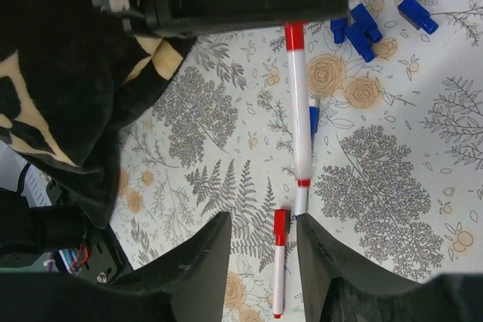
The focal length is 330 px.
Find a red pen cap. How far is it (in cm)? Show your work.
Location: (281, 214)
Opposite edges: (282, 209), (282, 245)
Apparent size = 245 - 209 = 36 px
Real size ≈ 3.5 cm
Depth = focal length · real size / apparent size = 330 · 3.5 / 36 = 32.1 cm
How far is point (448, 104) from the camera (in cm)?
24.9
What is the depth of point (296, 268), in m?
0.310
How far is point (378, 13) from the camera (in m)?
0.274
